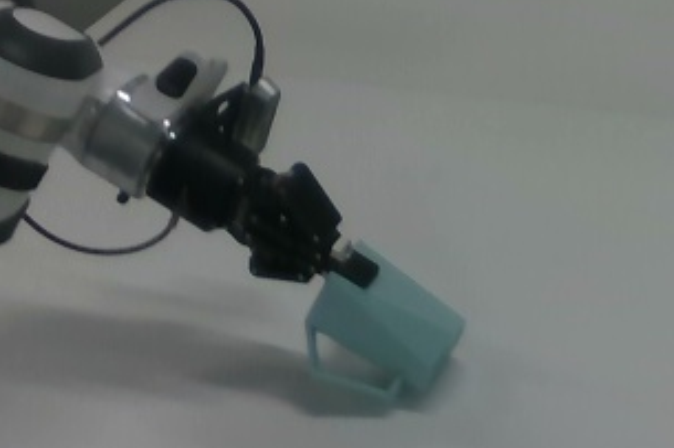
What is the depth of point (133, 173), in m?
1.010
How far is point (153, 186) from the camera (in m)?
1.030
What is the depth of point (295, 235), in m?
1.015
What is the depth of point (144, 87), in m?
1.012
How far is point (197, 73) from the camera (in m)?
1.011
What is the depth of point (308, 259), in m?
1.031
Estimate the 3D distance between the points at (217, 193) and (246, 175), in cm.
2.5
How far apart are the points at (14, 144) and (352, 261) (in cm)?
25.8
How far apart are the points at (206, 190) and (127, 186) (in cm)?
6.6
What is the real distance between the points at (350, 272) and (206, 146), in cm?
14.5
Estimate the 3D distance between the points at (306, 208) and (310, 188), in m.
0.016
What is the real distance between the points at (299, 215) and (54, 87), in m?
0.197
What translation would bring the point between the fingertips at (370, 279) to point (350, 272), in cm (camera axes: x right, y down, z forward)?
-1.4, -0.6, -1.1
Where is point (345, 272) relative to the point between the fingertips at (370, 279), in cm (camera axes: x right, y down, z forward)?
-1.8, -0.6, -1.0
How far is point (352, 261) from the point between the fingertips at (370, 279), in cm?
2.3
